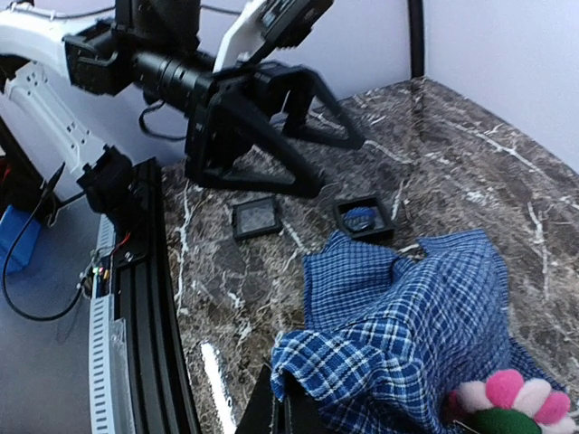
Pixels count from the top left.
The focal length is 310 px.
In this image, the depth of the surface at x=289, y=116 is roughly 27.0 cm.
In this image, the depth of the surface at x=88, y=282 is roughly 44.4 cm.
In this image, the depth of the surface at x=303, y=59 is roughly 63.1 cm.
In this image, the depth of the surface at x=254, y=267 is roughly 40.6 cm.
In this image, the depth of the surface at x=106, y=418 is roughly 28.2 cm.
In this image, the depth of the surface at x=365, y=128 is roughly 57.8 cm.
